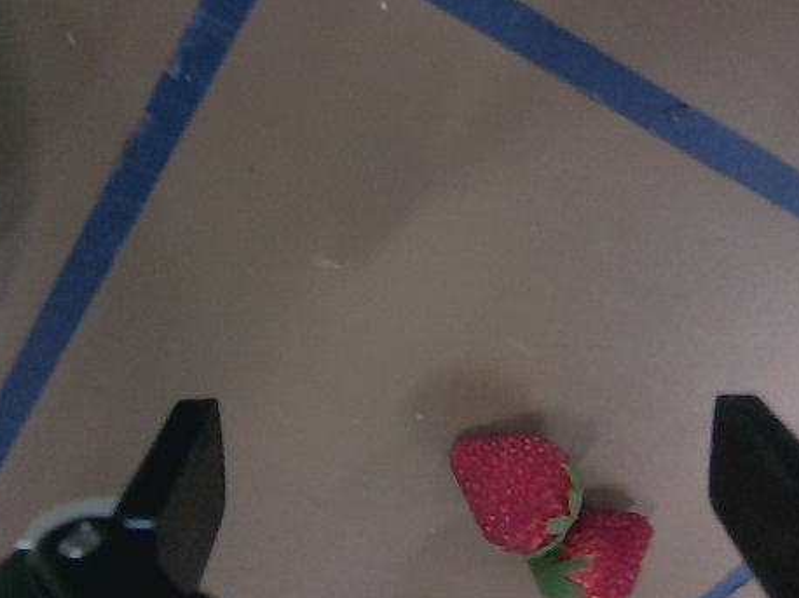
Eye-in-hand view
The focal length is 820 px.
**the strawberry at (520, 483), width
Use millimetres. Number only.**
29

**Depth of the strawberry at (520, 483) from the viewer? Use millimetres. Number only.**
216

